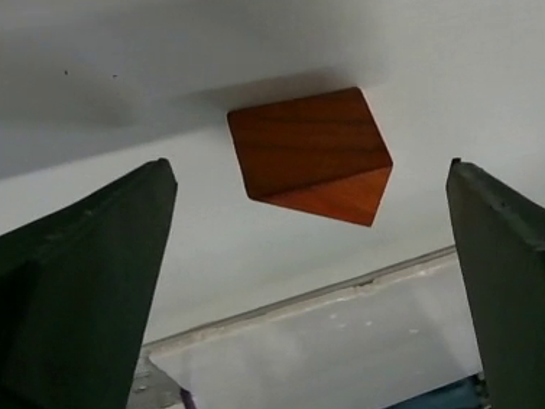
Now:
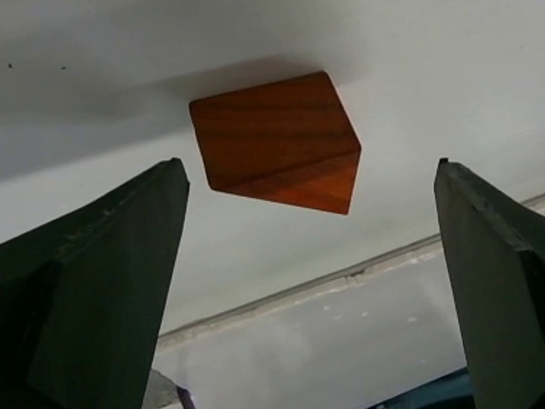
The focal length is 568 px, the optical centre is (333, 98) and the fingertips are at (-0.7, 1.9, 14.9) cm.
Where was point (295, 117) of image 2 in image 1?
[330, 132]
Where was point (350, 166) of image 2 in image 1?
[380, 181]
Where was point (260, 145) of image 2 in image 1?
[295, 158]
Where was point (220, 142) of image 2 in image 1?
[258, 153]
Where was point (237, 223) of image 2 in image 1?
[246, 231]
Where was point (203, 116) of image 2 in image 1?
[241, 127]
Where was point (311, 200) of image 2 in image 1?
[341, 212]
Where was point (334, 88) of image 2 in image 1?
[367, 105]
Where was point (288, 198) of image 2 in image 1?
[320, 210]
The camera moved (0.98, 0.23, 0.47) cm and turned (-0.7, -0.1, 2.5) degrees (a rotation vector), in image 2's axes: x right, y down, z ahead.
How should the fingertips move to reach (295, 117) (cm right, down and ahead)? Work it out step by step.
In image 1: (330, 132)
Lens distortion: small
Without the rotation = (330, 132) rotated by (0.7, 0.1, -2.5) degrees = (332, 125)
Shift in x = 332 - 295 = 37 px
Pixels from centre = 332 - 333 = -1 px
Depth = (focal length * move right - pixels from centre * move ahead) / shift = (568 * 0.98 - (-1) * 0.47) / 37 = (556.64 - (-0.47)) / 37 = 557.11 / 37 = 15.1 cm
Right of the camera = (x - centre x) * depth / focal length = (295 - 333) * 15.1 / 568 = -1.0 cm
Down from the camera = (y - centre y) * depth / focal length = (117 - 98) * 15.1 / 568 = 0.5 cm
From the fingertips = (right, down, depth) - fingertips = (-1.0, 0.5, 15.1) - (-0.7, 1.9, 14.9) = (-0.3, -1.4, 0.2) cm
Between the fingers? maybe
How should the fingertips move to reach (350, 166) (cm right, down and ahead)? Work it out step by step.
In image 1: (380, 181)
Lens distortion: small
Without the rotation = (380, 181) rotated by (0.7, 0.1, -2.5) degrees = (384, 172)
Shift in x = 384 - 350 = 34 px
Pixels from centre = 384 - 333 = 51 px
Depth = (focal length * move right - pixels from centre * move ahead) / shift = (568 * 0.98 - 51 * 0.47) / 34 = (556.64 - 23.97) / 34 = 532.67 / 34 = 15.7 cm
Right of the camera = (x - centre x) * depth / focal length = (350 - 333) * 15.7 / 568 = 0.5 cm
Down from the camera = (y - centre y) * depth / focal length = (166 - 98) * 15.7 / 568 = 1.9 cm
From the fingertips = (right, down, depth) - fingertips = (0.5, 1.9, 15.7) - (-0.7, 1.9, 14.9) = (1.2, 0.0, 0.8) cm
Between the fingers? yes
